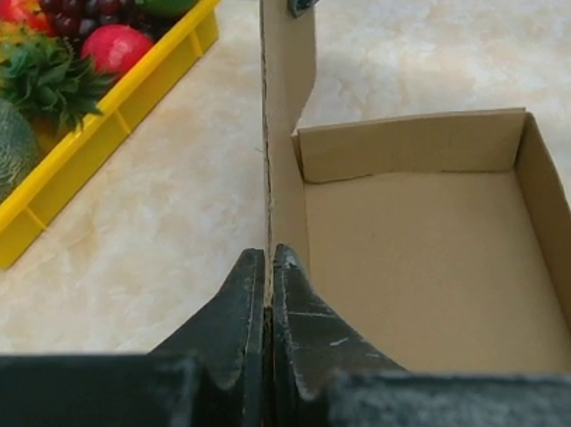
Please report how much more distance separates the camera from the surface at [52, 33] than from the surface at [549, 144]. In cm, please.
8.1
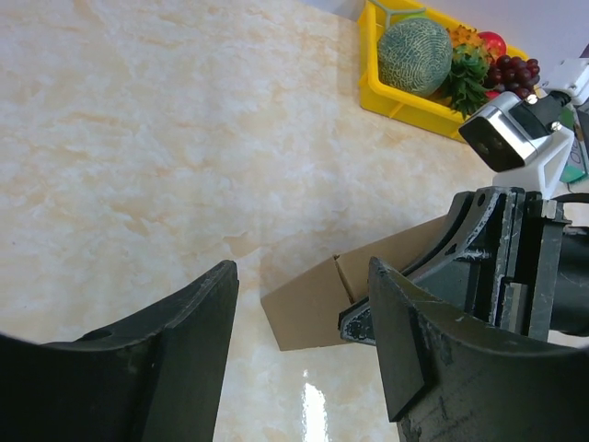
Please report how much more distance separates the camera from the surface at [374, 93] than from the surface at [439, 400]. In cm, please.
47.1
